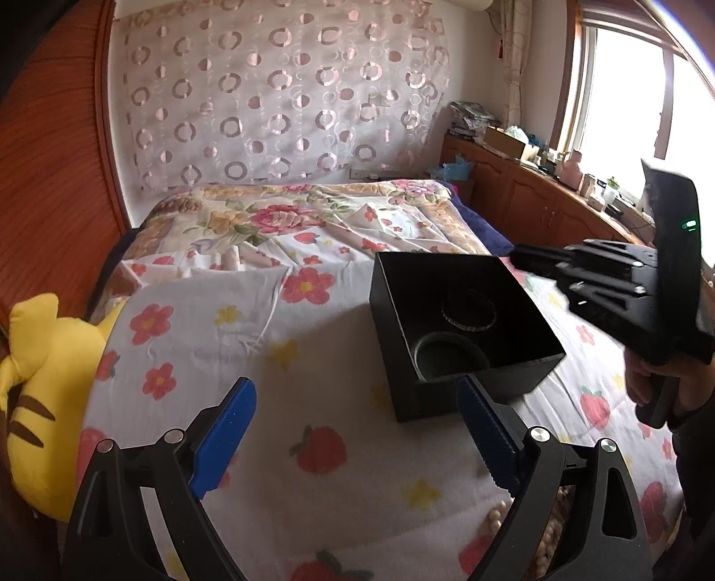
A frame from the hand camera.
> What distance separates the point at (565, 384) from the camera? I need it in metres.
0.206 metres
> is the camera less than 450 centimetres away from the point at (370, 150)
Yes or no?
yes
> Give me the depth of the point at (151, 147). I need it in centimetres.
124.0 centimetres
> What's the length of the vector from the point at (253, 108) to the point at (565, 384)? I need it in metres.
1.972 metres
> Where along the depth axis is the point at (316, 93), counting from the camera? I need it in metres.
1.405 metres
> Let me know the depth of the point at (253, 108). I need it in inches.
53.2 inches
